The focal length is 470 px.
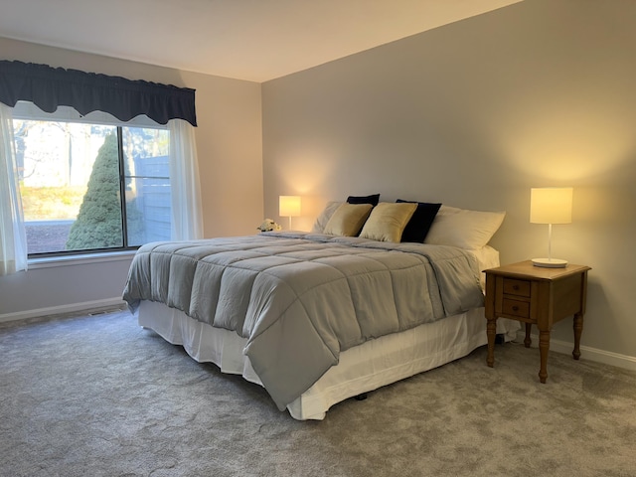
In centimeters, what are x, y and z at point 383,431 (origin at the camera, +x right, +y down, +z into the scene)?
(30, 89, 215)

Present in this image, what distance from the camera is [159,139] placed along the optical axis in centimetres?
514

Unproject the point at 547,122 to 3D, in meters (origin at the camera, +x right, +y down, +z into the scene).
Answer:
(1.59, -0.80, 3.22)

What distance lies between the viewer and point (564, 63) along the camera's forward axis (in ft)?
10.2

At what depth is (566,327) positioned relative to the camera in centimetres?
321

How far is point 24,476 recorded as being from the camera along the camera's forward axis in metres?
1.83

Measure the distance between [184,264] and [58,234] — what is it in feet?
7.71

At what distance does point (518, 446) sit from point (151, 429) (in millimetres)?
1654

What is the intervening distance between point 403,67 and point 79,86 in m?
3.00

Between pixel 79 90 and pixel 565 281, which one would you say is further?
pixel 79 90

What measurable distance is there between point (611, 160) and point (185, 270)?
2.80 meters

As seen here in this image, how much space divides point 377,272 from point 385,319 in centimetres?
26

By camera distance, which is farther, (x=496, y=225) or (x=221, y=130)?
(x=221, y=130)

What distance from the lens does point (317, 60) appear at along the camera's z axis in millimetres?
4781

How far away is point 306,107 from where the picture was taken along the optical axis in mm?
5172

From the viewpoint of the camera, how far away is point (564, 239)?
3180mm

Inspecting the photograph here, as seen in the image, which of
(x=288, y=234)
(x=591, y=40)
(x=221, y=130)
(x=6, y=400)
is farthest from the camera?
(x=221, y=130)

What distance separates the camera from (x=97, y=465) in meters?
1.90

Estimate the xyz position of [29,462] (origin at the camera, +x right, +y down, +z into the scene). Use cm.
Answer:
(-119, 92, 192)

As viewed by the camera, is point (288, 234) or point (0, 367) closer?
point (0, 367)

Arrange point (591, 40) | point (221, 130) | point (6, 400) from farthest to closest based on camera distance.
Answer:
point (221, 130), point (591, 40), point (6, 400)

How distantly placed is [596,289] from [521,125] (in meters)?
1.24

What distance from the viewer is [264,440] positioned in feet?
6.82
